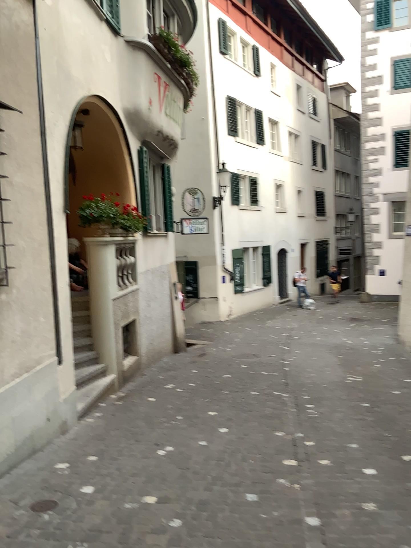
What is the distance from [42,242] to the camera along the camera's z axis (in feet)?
14.8

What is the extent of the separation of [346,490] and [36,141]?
3.98 m

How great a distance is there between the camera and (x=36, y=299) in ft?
14.3

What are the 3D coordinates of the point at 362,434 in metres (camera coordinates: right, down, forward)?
(1.56, 1.62, 4.58)

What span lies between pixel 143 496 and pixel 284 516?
1.01 metres

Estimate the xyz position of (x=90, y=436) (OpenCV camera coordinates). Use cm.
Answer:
(-116, 163, 455)

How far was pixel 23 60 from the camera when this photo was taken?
163 inches

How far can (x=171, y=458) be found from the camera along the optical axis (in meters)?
4.04

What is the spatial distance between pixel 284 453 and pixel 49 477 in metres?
2.03

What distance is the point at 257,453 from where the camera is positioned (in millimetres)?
4164

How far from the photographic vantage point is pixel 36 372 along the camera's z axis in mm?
4293

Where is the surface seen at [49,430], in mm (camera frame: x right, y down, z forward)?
(-1537, 1545, 4477)

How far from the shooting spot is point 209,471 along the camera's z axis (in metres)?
3.78

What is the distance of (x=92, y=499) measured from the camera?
329cm

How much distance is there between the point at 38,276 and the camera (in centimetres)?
442
